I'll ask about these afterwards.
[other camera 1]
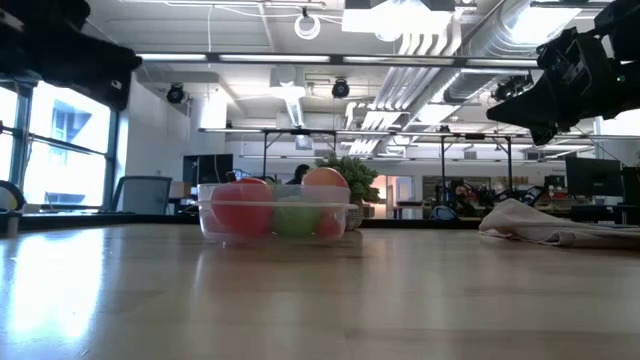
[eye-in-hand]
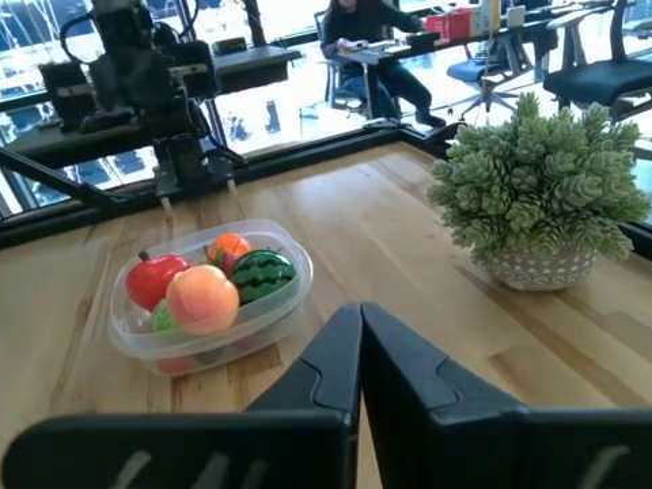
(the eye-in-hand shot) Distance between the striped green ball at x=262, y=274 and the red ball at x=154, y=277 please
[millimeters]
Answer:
About 102 millimeters, straight-line.
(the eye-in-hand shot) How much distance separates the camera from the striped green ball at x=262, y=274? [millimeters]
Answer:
It's roughly 363 millimeters from the lens.
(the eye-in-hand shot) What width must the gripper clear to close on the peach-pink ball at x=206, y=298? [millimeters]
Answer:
About 51 millimeters across.
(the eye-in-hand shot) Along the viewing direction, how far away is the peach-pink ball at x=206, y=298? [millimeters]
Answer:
Estimated at 325 millimeters.
